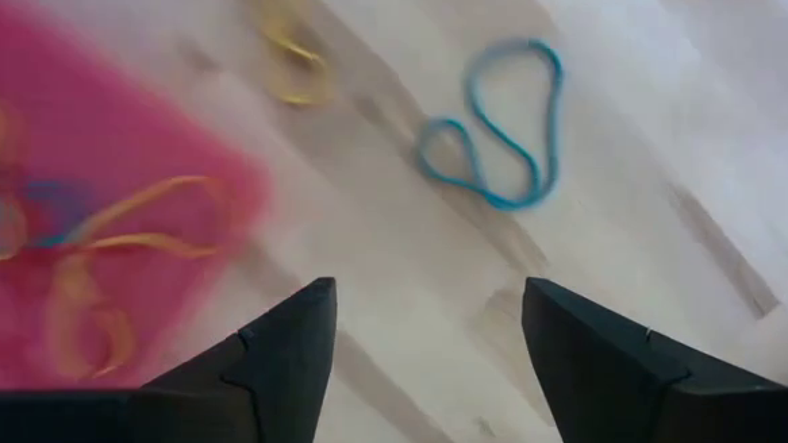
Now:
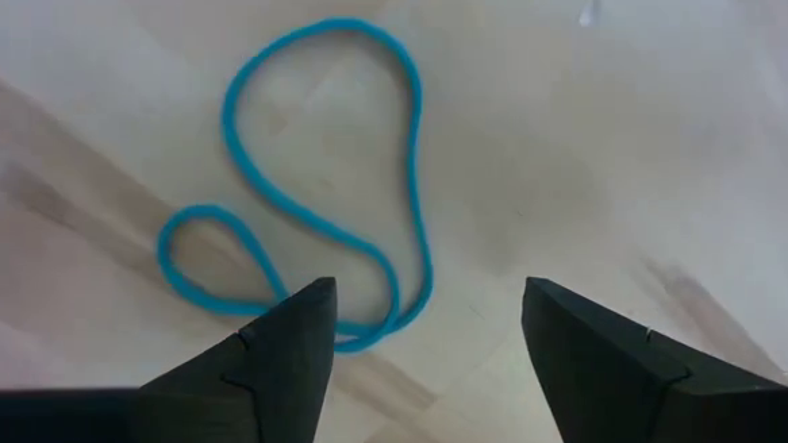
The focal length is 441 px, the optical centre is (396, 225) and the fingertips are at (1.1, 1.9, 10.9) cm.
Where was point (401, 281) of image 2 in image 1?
[539, 174]
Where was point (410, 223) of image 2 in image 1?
[548, 141]
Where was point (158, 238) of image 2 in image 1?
[419, 136]
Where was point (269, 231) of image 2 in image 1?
[477, 138]
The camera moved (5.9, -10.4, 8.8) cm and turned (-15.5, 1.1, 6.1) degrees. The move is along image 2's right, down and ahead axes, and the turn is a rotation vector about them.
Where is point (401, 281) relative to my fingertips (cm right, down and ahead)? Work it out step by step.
In image 1: (539, 174)
Lens distortion: small
Corrected for the turn = (539, 174) rotated by (15.5, -1.1, -6.1) degrees = (527, 31)
Parallax in y = 31 − 281 = -250 px
Pixels from centre = 31 − 225 = -194 px
Depth = (focal length × move down − pixels from centre × move ahead) / parallax = (441 × (-10.4) − (-194) × 8.8) / (-250) = (-4586.4 − (-1707.2)) / (-250) = -2879.2 / (-250) = 11.5 cm
Right of the camera = (x − centre x) × depth / focal length = (401 − 396) × 11.5 / 441 = 0.1 cm
Down from the camera = (y − centre y) × depth / focal length = (281 − 225) × 11.5 / 441 = 1.5 cm
From the fingertips = (right, down, depth) − fingertips = (0.1, 1.5, 11.5) − (1.1, 1.9, 10.9) = (-1.0, -0.4, 0.6) cm
Between the fingers? maybe
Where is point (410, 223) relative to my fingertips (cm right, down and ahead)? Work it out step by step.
In image 1: (548, 141)
Lens distortion: small
Corrected for the turn = (548, 141) rotated by (15.5, -1.1, -6.1) degrees = (536, -9)
Parallax in y = -9 − 223 = -232 px
Pixels from centre = -9 − 225 = -234 px
Depth = (focal length × move down − pixels from centre × move ahead) / parallax = (441 × (-10.4) − (-234) × 8.8) / (-232) = (-4586.4 − (-2059.2)) / (-232) = -2527.2 / (-232) = 10.9 cm
Right of the camera = (x − centre x) × depth / focal length = (410 − 396) × 10.9 / 441 = 0.3 cm
Down from the camera = (y − centre y) × depth / focal length = (223 − 225) × 10.9 / 441 = 0.0 cm
From the fingertips = (right, down, depth) − fingertips = (0.3, 0.0, 10.9) − (1.1, 1.9, 10.9) = (-0.8, -1.9, 0.0) cm
Between the fingers? maybe
